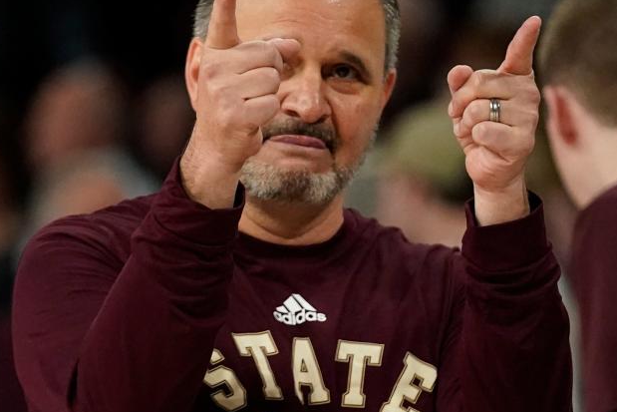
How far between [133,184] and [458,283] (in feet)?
25.8

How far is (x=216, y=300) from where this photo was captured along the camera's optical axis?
4.70m

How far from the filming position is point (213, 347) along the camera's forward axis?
5.09m

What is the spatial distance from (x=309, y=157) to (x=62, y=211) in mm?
6774

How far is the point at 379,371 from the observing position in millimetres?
5340

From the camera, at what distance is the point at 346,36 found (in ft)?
17.9

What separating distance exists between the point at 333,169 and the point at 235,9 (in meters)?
0.49

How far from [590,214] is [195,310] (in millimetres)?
1804

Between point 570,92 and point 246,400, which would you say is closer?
point 246,400

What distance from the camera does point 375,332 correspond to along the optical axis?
541 centimetres

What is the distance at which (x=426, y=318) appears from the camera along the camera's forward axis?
5.51m

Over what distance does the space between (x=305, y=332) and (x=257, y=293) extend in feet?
0.45

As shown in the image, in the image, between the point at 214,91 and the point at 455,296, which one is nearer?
the point at 214,91

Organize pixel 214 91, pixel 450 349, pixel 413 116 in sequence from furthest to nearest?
pixel 413 116 → pixel 450 349 → pixel 214 91

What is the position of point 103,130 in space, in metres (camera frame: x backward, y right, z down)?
(-14.58, -0.90, -0.33)

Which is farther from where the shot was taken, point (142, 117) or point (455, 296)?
point (142, 117)

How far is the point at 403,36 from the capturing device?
13625 mm

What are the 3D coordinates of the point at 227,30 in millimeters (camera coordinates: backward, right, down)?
(-4688, -114, -247)

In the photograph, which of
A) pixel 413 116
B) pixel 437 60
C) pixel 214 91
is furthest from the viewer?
pixel 437 60

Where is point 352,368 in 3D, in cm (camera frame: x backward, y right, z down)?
(-533, 7, 26)

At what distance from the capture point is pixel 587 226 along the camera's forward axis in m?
6.34

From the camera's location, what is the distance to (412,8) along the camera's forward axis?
14134 millimetres

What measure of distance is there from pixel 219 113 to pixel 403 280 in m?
1.08
